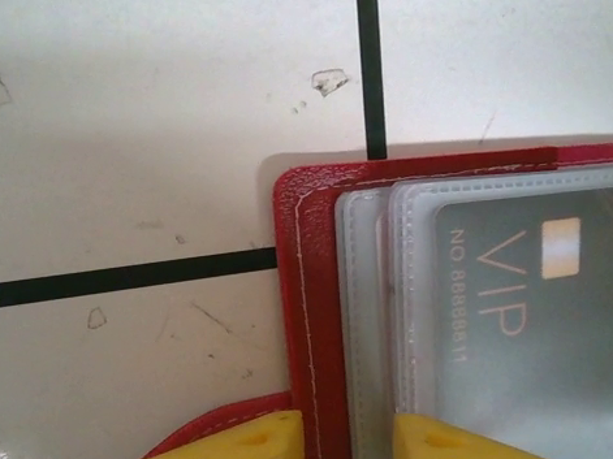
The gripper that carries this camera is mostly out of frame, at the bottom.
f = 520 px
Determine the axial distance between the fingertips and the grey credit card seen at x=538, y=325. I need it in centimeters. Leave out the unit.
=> 1.5
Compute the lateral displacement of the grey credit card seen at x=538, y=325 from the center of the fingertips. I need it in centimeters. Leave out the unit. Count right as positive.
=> +3.7
